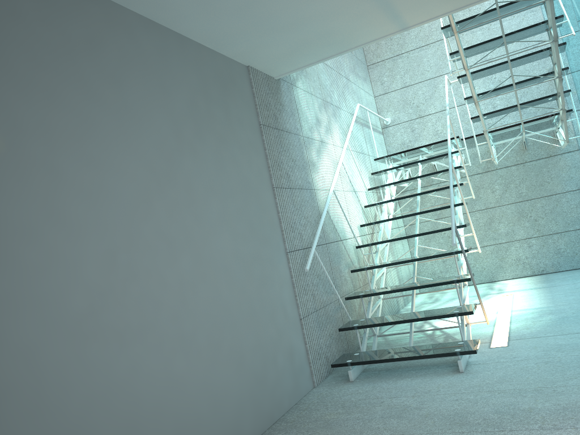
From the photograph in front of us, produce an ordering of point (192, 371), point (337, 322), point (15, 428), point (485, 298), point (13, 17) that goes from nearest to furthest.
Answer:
point (15, 428), point (13, 17), point (192, 371), point (337, 322), point (485, 298)

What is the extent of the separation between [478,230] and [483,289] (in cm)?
74

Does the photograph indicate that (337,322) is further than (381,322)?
Yes

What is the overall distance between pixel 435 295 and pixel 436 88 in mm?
2369

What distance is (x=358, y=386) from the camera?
2812 mm

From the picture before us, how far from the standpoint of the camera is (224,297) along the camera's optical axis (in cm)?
236

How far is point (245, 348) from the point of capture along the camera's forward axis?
2.42m

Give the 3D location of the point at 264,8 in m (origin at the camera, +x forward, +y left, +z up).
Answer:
(2.46, 0.13, 0.94)

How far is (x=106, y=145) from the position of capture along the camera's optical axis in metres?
1.89

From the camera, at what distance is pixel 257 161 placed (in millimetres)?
2981

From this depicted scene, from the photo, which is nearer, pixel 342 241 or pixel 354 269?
pixel 354 269

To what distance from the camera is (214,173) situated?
2.53m

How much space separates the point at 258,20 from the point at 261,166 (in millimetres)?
844

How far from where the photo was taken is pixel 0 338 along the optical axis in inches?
53.9

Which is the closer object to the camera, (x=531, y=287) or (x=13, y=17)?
(x=13, y=17)

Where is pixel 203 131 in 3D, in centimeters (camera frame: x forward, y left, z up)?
(252, 44, 35)

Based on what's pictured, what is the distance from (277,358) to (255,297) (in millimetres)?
359

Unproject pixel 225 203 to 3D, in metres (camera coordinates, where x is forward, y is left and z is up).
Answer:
(2.56, 0.33, -0.02)

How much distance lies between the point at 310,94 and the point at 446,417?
2.69 meters

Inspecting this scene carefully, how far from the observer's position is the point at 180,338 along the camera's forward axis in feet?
6.62

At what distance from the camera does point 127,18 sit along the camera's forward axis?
2.18 meters

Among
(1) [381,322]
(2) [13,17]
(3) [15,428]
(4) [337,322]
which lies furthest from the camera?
(4) [337,322]

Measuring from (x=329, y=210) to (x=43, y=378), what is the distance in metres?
2.64
